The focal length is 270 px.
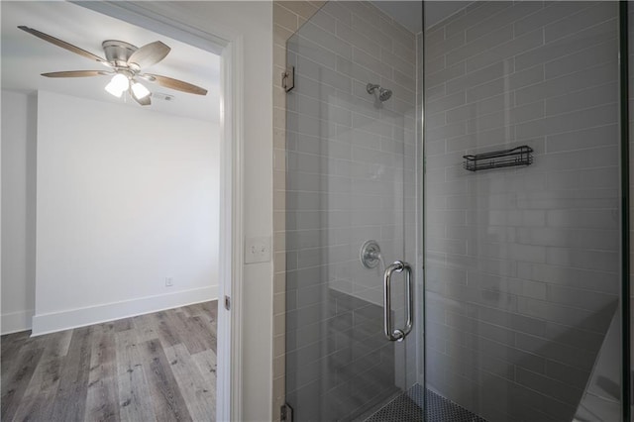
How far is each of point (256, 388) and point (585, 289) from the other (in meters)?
1.63

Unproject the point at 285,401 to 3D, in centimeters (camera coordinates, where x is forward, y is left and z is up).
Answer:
(139, 16, -97)

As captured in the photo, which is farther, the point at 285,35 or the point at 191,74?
the point at 191,74

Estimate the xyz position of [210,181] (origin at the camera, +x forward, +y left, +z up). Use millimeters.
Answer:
(4133, 1612, 442)

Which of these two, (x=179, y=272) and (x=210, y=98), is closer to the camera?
(x=210, y=98)

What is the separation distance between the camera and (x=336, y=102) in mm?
1436

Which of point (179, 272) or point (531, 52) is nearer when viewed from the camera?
point (531, 52)

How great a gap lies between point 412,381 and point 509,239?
106 centimetres

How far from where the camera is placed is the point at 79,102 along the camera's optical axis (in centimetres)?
316

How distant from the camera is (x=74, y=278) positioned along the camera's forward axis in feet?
10.3

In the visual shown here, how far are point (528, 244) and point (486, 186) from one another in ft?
1.28

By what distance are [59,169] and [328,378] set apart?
362 cm

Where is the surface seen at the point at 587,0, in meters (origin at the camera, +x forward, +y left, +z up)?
(1.26, -1.26, 0.98)

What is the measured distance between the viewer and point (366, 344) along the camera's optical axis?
1.53 metres

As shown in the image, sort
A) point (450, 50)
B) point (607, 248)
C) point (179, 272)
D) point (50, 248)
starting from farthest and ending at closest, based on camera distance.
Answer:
point (179, 272) → point (50, 248) → point (450, 50) → point (607, 248)

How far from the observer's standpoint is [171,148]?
3.77m

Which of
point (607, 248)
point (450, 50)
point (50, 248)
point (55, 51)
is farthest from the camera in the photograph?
point (50, 248)

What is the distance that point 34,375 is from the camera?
222 centimetres

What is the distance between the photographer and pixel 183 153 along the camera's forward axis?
3875mm

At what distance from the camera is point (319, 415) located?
142 centimetres

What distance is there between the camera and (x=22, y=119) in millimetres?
3041

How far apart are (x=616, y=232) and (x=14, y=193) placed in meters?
4.94

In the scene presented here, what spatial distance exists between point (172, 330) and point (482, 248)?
319cm
